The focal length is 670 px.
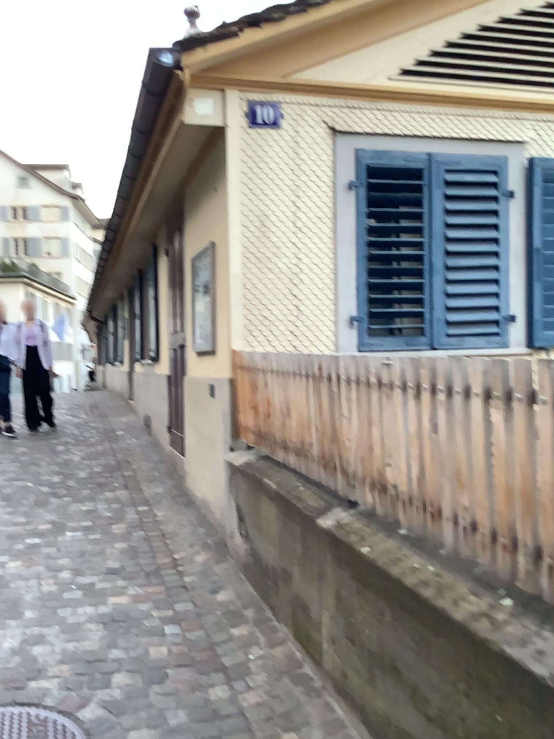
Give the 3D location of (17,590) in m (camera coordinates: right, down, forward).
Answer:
(-1.34, 1.14, 3.43)

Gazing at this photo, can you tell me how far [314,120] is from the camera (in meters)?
4.20

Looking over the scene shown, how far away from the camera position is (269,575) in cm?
320

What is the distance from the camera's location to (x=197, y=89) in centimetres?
406

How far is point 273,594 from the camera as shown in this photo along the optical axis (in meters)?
3.15

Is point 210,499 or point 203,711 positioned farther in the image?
point 210,499

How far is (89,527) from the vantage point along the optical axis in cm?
447

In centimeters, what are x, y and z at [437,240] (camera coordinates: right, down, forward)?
(105, -85, 441)

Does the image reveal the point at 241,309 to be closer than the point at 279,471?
No

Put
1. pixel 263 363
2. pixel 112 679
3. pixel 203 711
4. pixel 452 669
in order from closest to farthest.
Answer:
1. pixel 452 669
2. pixel 203 711
3. pixel 112 679
4. pixel 263 363

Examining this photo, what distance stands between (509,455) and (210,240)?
3.19 meters

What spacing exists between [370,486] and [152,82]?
2950 millimetres

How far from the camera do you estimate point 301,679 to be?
102 inches

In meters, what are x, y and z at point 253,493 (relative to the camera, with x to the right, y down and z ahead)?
(-0.12, 0.62, 3.37)

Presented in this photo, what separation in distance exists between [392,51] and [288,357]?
2.44 m

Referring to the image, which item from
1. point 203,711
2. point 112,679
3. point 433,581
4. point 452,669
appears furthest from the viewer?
point 112,679

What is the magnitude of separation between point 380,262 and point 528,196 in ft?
3.70

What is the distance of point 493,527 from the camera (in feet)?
5.52

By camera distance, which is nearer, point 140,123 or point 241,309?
point 241,309

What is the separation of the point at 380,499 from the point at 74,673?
1439 millimetres

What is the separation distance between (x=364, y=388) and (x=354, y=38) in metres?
2.89

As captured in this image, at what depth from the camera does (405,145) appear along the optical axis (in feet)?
14.2

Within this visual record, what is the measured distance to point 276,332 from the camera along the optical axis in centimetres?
411
